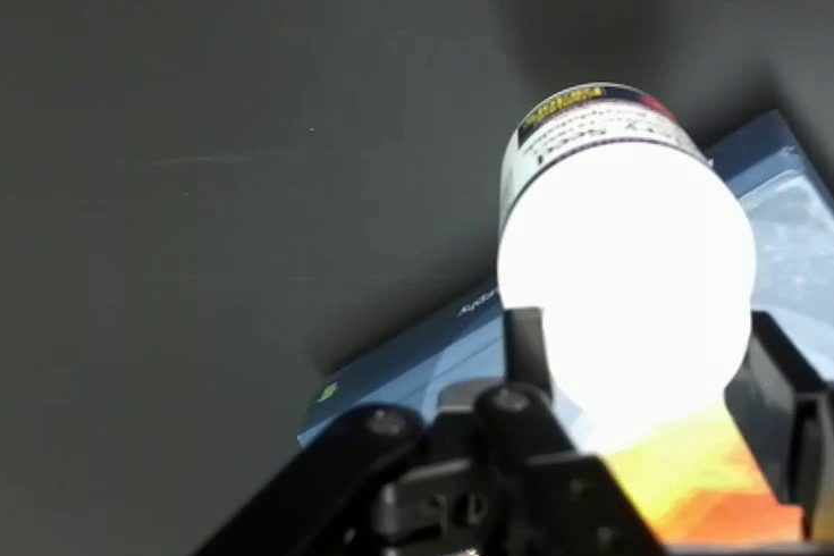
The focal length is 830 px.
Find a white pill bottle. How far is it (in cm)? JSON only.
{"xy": [626, 242], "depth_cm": 16.2}
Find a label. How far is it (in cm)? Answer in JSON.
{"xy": [596, 114], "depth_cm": 19.3}
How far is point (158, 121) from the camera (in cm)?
34.9
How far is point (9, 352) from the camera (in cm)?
43.0
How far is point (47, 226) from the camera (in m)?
0.387
